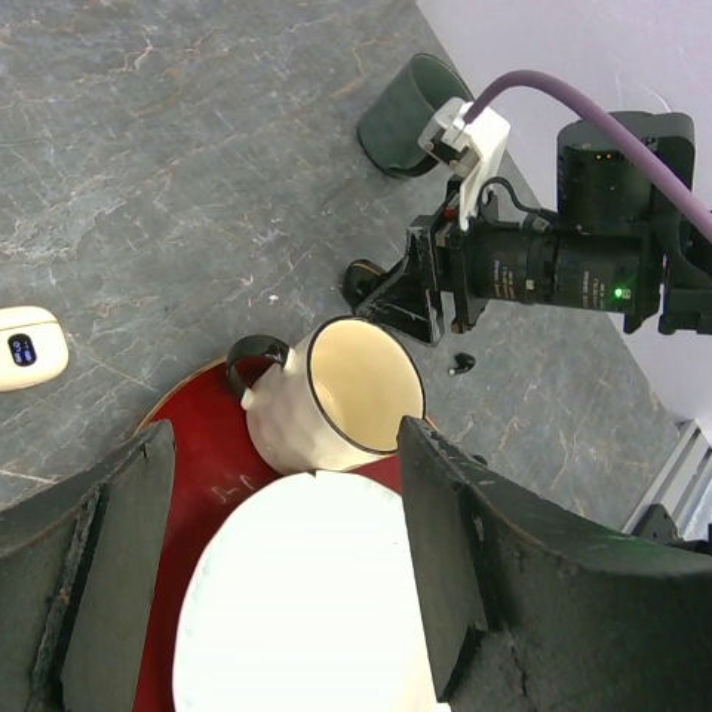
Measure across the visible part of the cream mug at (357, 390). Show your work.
Physical span ≈ 11.2 cm
Opposite edges: (247, 413), (418, 378)
Span in the image = √((418 − 247)² + (413 − 378)²) = 175 px
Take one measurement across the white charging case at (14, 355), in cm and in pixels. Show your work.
Physical span ≈ 4.4 cm
Opposite edges: (4, 309), (22, 387)
Span in the image = √((22 − 4)² + (387 − 309)²) = 80 px
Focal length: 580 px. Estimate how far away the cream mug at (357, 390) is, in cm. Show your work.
Depth = focal length × physical span ÷ span in the image = 580 × 11.2 ÷ 175 = 37.1 cm
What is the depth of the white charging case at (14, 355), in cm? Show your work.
Depth = focal length × physical span ÷ span in the image = 580 × 4.4 ÷ 80 = 31.9 cm
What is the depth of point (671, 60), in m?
0.662
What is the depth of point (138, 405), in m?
0.361
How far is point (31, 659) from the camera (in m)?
0.070
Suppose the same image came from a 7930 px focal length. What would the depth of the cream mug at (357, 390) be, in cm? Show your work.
Depth = focal length × physical span ÷ span in the image = 7930 × 11.2 ÷ 175 = 507.5 cm
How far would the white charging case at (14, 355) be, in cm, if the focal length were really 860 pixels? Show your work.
Depth = focal length × physical span ÷ span in the image = 860 × 4.4 ÷ 80 = 47.3 cm
